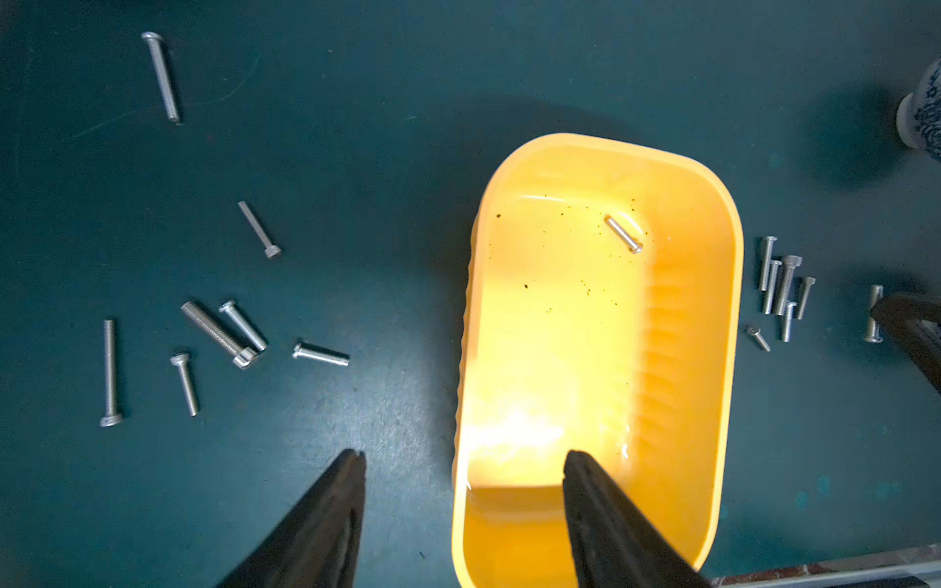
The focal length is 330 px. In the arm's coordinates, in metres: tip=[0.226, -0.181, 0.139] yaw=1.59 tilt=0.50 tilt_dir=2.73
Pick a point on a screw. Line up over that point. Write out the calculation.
Screw: pixel (243, 354)
Going straight down, the gripper lands at: (425, 363)
Gap right in the picture ≈ -0.106 m
Gap up in the picture ≈ 0.012 m
Picture right, in the arm's axes = (cos(yaw), sin(yaw)) = (cos(1.59), sin(1.59)) = (-0.019, 1.000)
Picture up, in the arm's axes = (-sin(yaw), cos(yaw)) = (-1.000, -0.019)
Move = gap right · picture right + gap up · picture up = -0.106 · (-0.019, 1.000) + 0.012 · (-1.000, -0.019) = (-0.010, -0.106) m
New position = tip + move = (0.226, -0.181) + (-0.010, -0.106) = (0.216, -0.287) m
Length of the move = √((-0.010)² + (-0.106)²) = 0.106 m
Lined up to begin with (within 0.02 m)? 0.106 ≥ 0.02, so no
